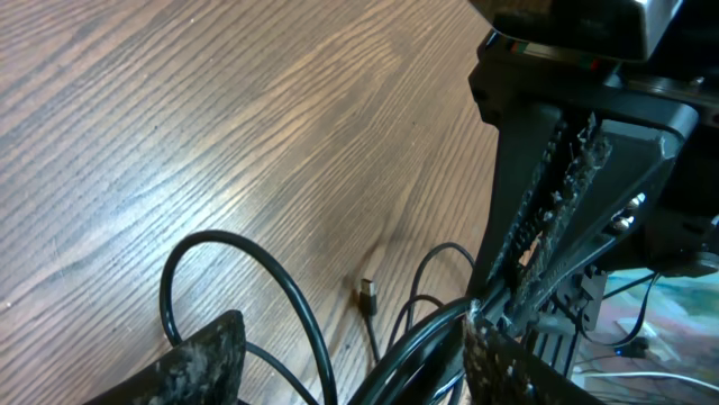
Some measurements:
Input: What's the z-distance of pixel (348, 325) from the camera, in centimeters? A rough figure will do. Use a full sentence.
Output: Looking through the camera, pixel (348, 325) is about 31 cm away.
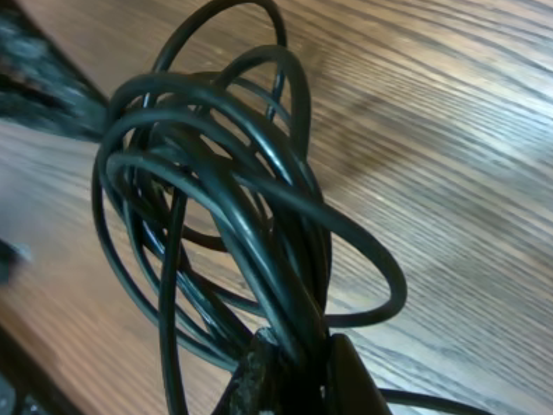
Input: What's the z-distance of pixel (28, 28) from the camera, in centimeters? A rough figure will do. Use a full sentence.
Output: Looking through the camera, pixel (28, 28) is about 13 cm away.
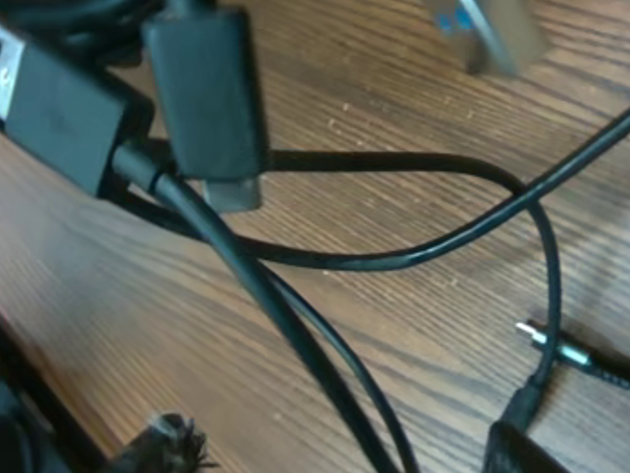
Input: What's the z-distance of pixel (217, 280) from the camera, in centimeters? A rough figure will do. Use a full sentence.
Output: Looking through the camera, pixel (217, 280) is about 34 cm away.
